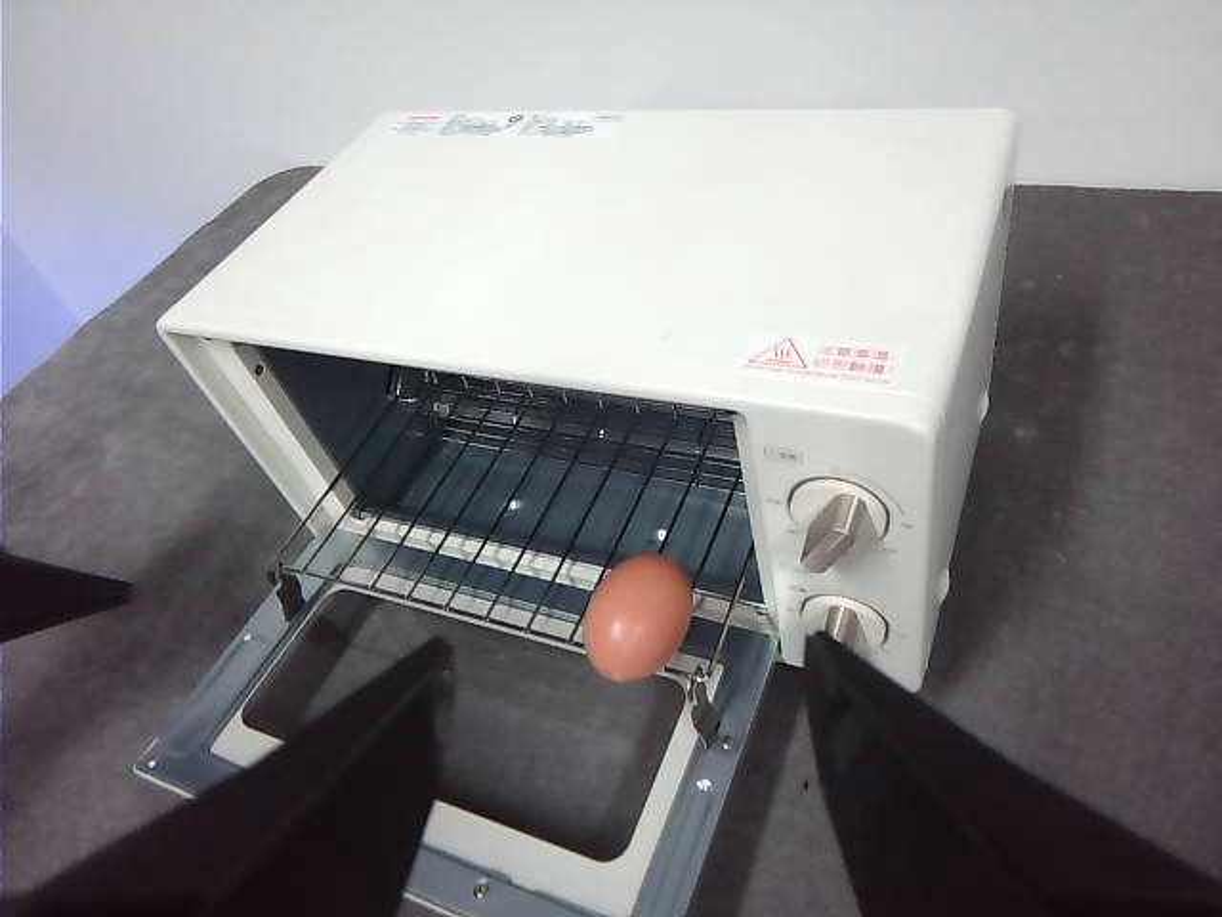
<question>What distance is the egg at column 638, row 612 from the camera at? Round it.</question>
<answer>About 37 centimeters.</answer>
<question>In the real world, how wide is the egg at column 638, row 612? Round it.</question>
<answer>About 6 centimeters.</answer>
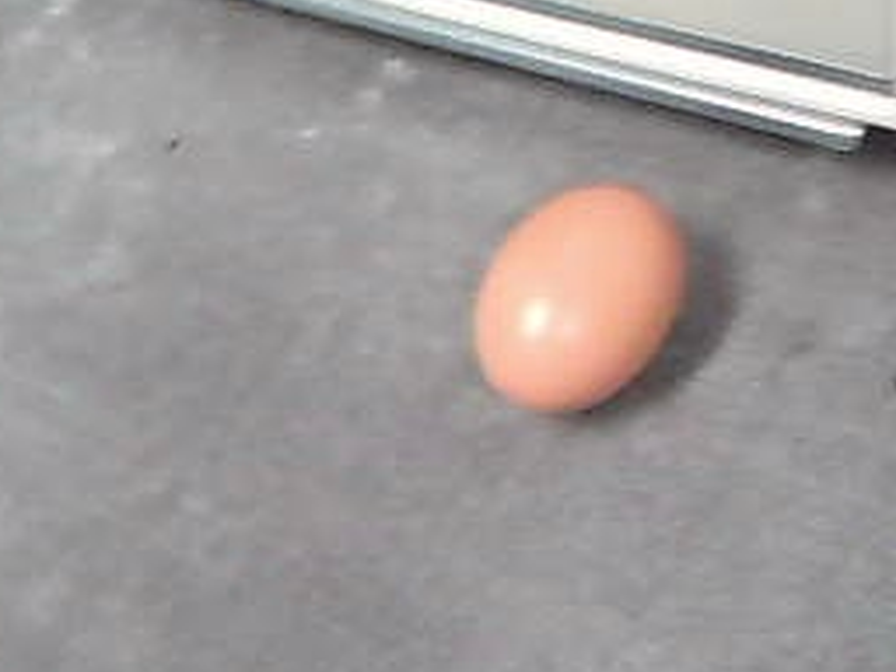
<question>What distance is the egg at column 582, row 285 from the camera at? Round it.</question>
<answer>About 35 centimeters.</answer>
